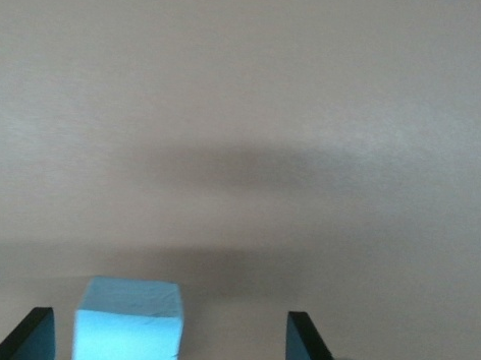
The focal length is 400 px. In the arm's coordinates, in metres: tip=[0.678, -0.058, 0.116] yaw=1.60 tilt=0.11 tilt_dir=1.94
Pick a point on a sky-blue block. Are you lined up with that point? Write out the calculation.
Sky-blue block: at (127, 318)
Spot straight below the gripper: (165, 266)
Offset right in the picture ≈ -0.021 m
Offset up in the picture ≈ -0.012 m
Picture right, in the arm's axes = (cos(yaw), sin(yaw)) = (cos(1.60), sin(1.60)) = (-0.029, 1.000)
Picture up, in the arm's axes = (-sin(yaw), cos(yaw)) = (-1.000, -0.029)
Move = offset right × picture right + offset up × picture up = -0.021 × (-0.029, 1.000) + (-0.012) × (-1.000, -0.029) = (0.013, -0.021) m
Goal = tip + move = (0.678, -0.058) + (0.013, -0.021) = (0.691, -0.079) m
Length of the move = √(0.013² + (-0.021)²) = 0.025 m
Lined up (within 0.02 m)? 0.025 ≥ 0.02, so no
